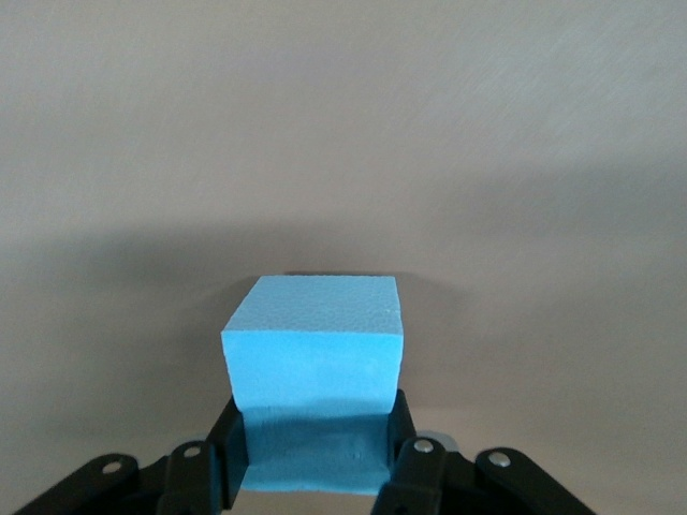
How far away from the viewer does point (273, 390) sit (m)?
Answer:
0.129 m
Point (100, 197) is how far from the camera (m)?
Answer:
0.197 m
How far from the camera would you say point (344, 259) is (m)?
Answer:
0.201 m
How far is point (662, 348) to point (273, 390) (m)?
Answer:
0.193 m
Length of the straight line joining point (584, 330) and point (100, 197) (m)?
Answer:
0.244 m
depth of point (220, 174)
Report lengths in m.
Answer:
0.195 m
